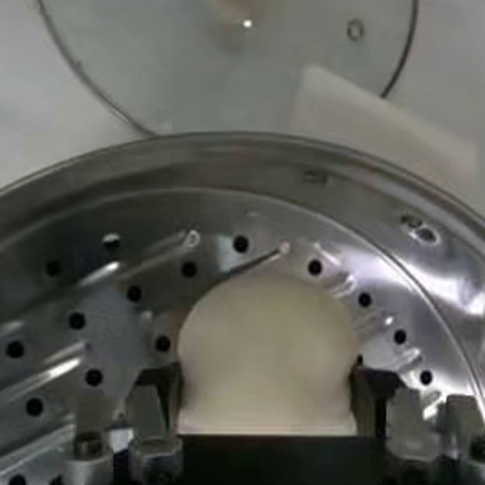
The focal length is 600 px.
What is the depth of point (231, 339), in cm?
21.4
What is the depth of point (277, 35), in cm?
42.3
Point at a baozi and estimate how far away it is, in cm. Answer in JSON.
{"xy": [266, 346], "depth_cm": 21.3}
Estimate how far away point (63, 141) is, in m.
0.380
